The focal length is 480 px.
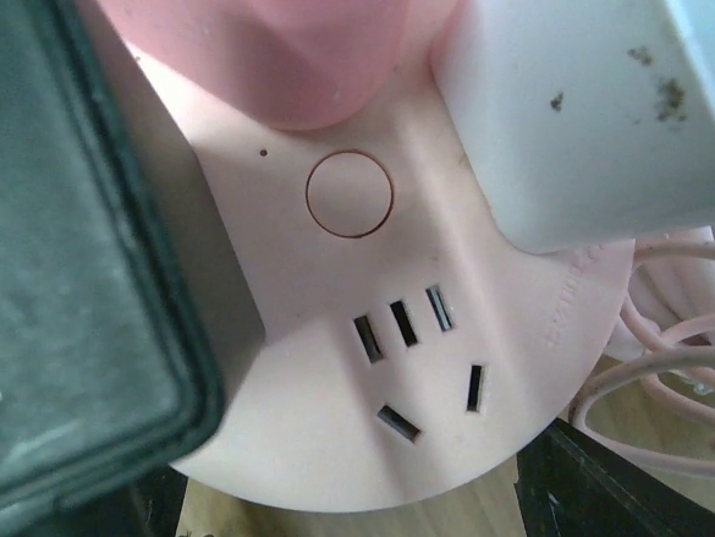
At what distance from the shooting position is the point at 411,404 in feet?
0.260

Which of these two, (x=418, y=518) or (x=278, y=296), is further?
(x=418, y=518)

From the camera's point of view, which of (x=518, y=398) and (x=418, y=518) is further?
(x=418, y=518)

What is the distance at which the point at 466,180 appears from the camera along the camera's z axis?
0.256 feet

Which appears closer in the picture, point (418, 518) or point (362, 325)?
point (362, 325)

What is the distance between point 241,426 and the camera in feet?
0.252

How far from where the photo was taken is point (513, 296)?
7.8 cm

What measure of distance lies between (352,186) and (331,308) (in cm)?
2.0

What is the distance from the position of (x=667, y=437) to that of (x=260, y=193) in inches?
4.96

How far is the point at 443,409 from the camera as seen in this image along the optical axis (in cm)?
7.9

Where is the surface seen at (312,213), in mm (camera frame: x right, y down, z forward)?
(-7, -9, 76)

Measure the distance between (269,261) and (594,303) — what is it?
0.054 meters

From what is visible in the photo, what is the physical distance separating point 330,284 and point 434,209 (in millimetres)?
21

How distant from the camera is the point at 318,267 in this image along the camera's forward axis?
0.076 metres

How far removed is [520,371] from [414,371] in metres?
0.017

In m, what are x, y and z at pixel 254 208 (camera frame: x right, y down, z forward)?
(-0.016, -0.009, 0.076)

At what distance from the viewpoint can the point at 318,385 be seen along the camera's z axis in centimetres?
7.8

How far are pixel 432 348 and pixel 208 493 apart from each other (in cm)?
7.2

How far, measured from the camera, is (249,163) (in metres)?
0.076

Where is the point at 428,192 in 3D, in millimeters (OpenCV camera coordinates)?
(11, -12, 78)

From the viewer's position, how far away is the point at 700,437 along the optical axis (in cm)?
13.0
